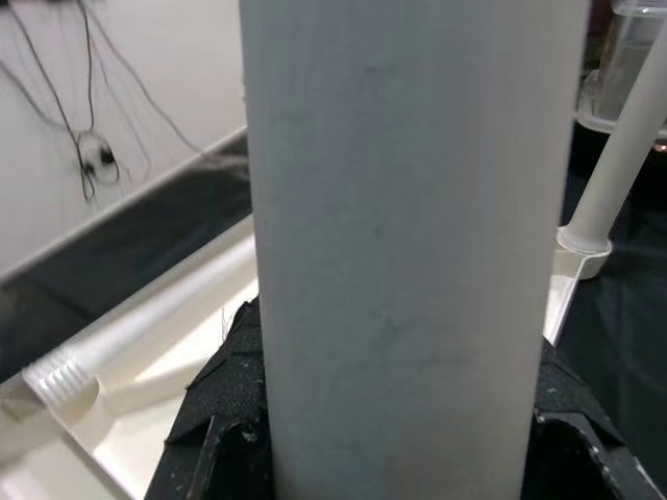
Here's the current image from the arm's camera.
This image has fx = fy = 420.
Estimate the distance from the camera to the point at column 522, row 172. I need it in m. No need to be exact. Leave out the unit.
0.05
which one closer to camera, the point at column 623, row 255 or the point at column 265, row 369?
point at column 265, row 369
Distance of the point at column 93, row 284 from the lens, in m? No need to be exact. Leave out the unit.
0.49
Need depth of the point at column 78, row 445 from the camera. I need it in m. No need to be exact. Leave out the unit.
0.32
